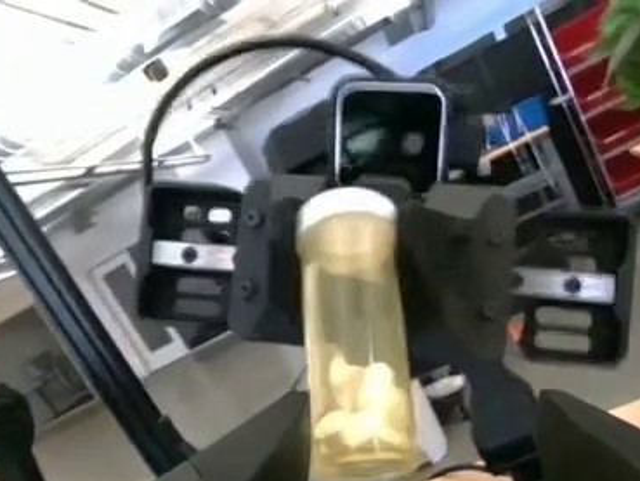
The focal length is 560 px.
**camera to the white round cap near (x=340, y=200) distance pls
(Unit: metres)**
~0.134 metres

**Give the true size of the yellow bottle along its longest axis. (Unit: metres)**
~0.067 metres

**Give me the width of the yellow bottle, please. (Unit: metres)**
~0.022 metres

